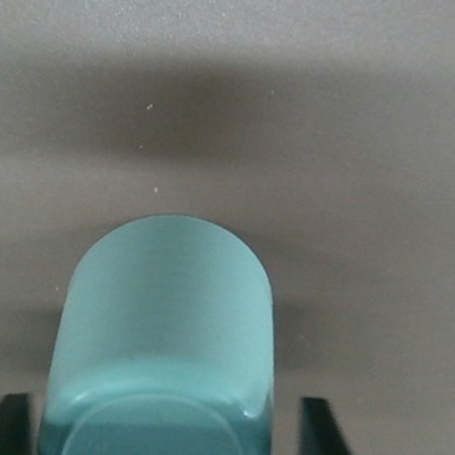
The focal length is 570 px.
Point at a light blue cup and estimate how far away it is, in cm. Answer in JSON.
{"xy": [153, 439], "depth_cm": 13.1}
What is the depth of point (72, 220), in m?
0.195
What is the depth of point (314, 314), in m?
0.207
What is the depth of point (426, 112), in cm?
18.7
